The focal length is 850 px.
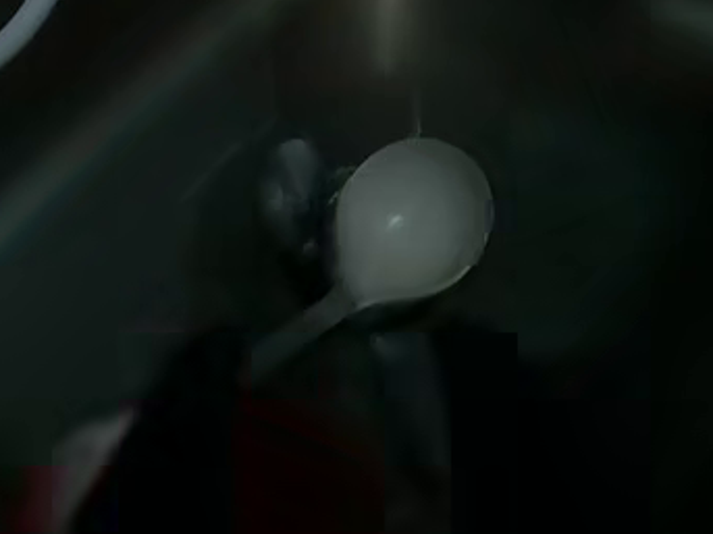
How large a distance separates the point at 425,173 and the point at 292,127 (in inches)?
3.43

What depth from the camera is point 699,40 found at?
0.46 m

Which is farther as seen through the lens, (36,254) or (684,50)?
(684,50)

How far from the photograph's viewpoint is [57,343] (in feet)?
1.21

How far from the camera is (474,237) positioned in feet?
1.27

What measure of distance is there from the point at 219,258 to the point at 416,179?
100 millimetres

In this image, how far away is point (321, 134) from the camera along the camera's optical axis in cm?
43.9

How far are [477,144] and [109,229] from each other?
0.19 m

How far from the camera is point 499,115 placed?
451 mm

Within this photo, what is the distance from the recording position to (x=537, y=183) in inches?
16.99

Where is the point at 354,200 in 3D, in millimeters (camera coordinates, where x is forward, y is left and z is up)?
(395, 2, 31)

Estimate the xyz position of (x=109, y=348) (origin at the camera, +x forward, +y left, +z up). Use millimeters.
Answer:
(374, 111, -37)

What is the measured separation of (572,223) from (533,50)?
4.26 inches

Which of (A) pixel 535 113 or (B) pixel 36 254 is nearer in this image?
(B) pixel 36 254

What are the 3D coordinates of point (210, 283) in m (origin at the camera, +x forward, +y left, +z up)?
(0.396, 0.069, -0.008)

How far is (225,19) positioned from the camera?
1.469 ft

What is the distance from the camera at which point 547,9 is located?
47.7cm

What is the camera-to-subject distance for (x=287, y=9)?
465 mm

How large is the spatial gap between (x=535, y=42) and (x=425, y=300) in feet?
0.56

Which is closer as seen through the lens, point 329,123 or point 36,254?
point 36,254

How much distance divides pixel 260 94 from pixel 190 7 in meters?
0.06
